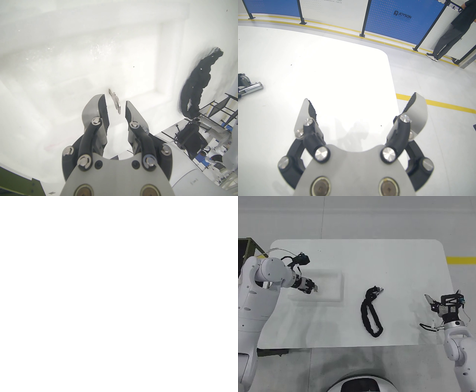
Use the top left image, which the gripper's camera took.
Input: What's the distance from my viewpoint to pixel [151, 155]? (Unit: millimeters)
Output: 62 mm
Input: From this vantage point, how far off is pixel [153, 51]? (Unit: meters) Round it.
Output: 0.17 m
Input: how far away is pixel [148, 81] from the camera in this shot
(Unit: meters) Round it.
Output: 0.20 m
